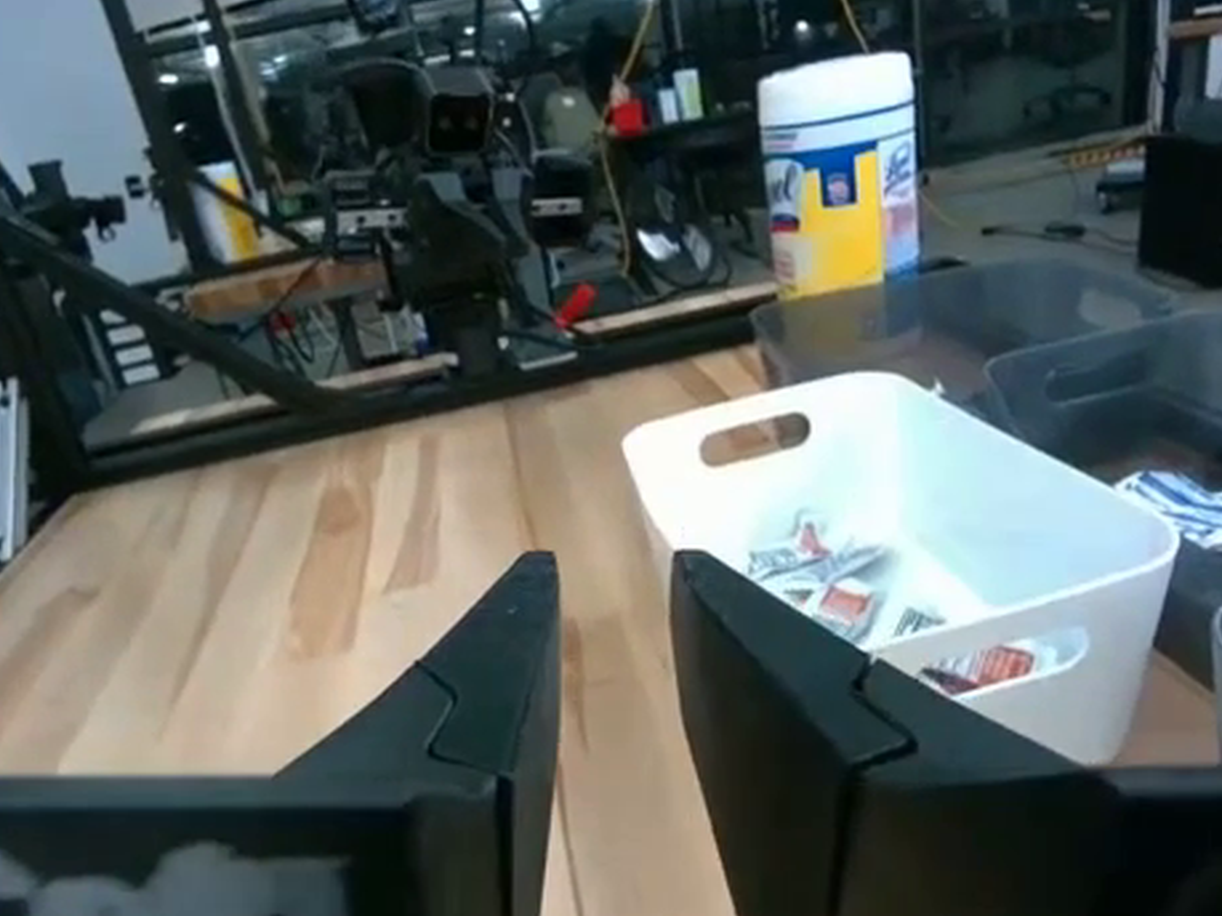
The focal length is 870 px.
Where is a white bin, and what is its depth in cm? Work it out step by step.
Position in the image: (1050, 552)
Endpoints: (648, 423), (1150, 638)
Span in the image = sqrt((1150 - 648)**2 + (638 - 423)**2) = 546 px
True span ~ 21.3 cm
Depth = focal length * true span / span in the image = 870 * 21.3 / 546 = 33.9 cm
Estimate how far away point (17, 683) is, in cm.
45.9
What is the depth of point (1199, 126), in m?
3.052
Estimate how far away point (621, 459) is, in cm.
57.4
